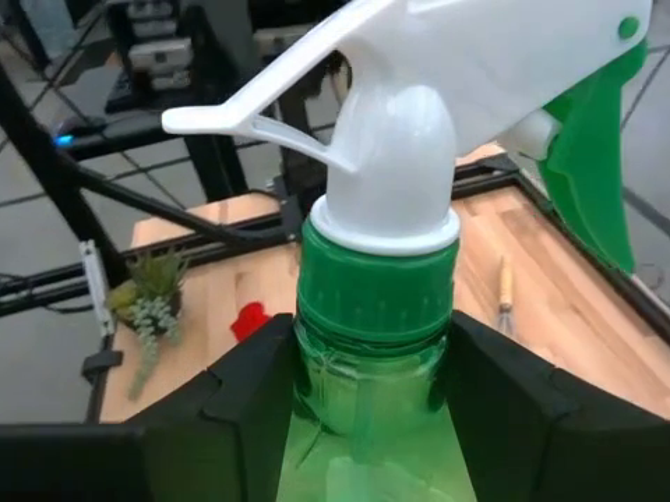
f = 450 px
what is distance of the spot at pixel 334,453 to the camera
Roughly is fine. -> 8 cm.
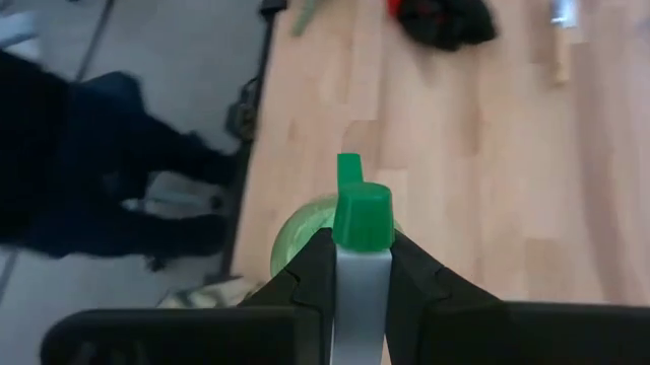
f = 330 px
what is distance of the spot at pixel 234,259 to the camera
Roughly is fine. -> 49 cm.
